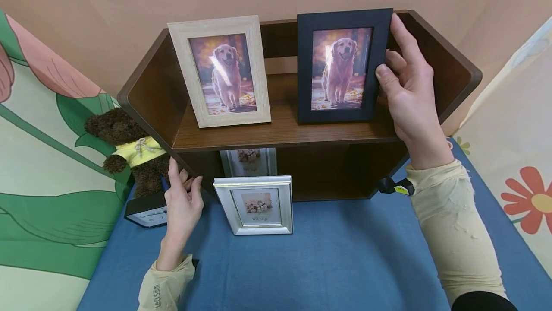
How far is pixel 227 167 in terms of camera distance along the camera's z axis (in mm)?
552

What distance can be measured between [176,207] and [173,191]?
0.033 m

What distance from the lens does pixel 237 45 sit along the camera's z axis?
0.282 meters

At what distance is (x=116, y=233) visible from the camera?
1.771 feet

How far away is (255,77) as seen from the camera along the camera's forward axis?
29.6 cm

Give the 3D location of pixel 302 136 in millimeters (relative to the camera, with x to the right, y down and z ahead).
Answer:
(36, -33, 320)

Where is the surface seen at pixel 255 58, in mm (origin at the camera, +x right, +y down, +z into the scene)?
(-33, -149, 285)

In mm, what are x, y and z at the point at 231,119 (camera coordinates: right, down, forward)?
(-76, -63, 324)

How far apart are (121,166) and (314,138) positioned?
53.5 centimetres

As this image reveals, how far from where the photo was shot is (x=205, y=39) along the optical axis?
0.278 m

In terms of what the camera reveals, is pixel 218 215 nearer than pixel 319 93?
No

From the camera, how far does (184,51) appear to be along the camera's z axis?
27.6 cm

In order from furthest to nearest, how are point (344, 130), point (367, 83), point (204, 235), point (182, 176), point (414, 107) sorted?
point (204, 235) → point (182, 176) → point (344, 130) → point (367, 83) → point (414, 107)

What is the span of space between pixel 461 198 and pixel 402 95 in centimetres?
16.3

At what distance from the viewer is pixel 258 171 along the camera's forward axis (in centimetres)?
56.2

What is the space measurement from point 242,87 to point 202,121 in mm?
87

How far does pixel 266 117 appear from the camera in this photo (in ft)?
1.056

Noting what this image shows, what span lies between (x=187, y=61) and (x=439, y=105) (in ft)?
1.107

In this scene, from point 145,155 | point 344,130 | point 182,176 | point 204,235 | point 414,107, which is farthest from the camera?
point 145,155

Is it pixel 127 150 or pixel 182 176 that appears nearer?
pixel 182 176

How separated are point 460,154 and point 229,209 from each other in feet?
2.284

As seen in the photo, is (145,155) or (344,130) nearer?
(344,130)

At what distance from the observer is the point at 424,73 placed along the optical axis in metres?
0.247
